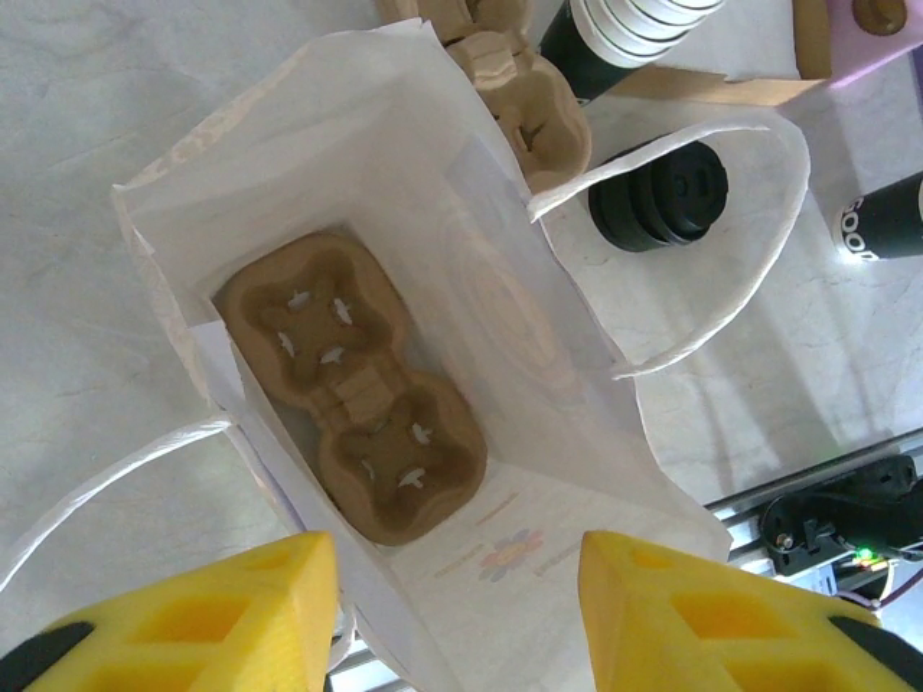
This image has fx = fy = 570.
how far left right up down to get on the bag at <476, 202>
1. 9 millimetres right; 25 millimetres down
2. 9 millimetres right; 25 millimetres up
2.
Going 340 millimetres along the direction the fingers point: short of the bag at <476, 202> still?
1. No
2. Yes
1.
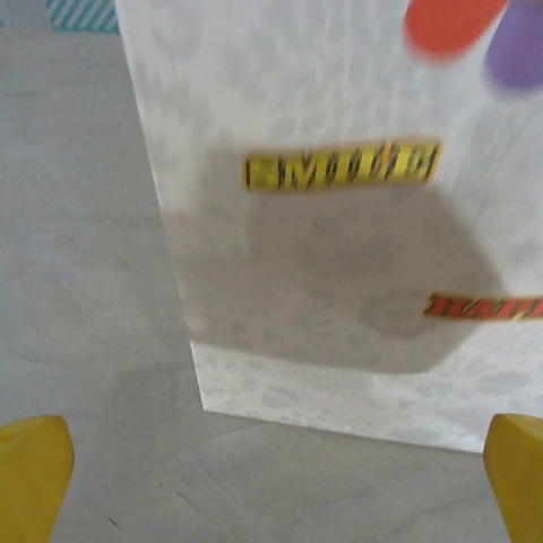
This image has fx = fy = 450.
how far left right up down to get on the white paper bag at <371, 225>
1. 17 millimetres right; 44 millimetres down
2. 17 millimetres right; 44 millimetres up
2.
